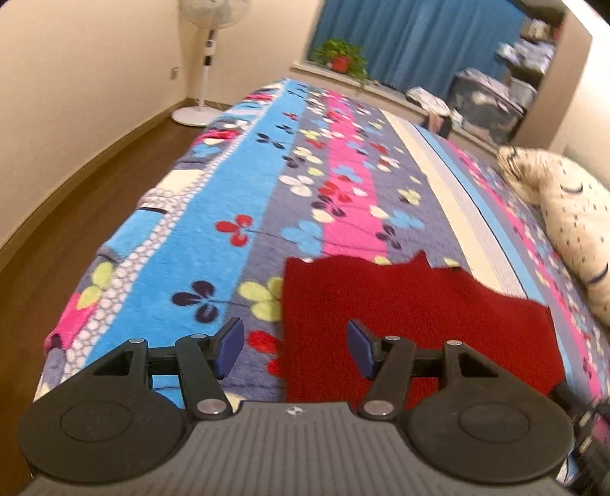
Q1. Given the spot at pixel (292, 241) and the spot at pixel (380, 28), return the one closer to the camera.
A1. spot at pixel (292, 241)

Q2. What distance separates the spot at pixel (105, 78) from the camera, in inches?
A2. 35.8

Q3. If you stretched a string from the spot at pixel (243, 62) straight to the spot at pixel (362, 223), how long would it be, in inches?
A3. 71.7

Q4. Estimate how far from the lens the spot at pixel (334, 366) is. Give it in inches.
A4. 10.2

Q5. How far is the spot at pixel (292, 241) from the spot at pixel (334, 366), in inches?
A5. 7.9

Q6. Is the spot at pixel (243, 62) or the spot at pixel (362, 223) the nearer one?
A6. spot at pixel (362, 223)

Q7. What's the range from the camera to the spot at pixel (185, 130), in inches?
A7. 64.7

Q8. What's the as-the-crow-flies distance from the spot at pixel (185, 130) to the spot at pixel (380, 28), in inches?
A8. 75.8

